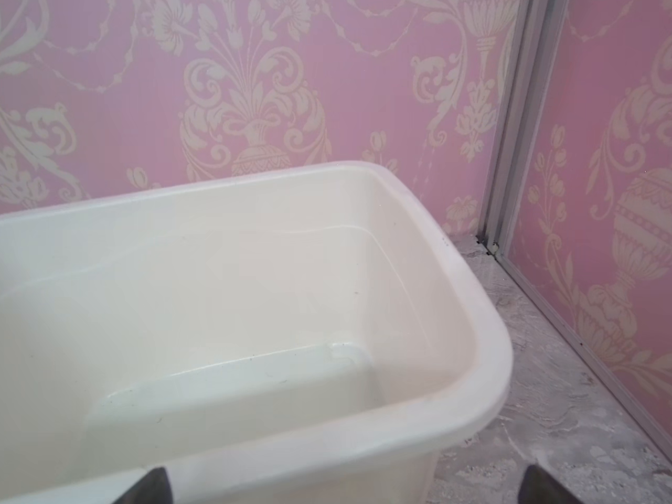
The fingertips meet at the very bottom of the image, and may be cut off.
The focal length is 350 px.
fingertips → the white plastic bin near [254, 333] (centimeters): 28.4
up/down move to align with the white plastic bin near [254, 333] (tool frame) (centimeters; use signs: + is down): 11.7
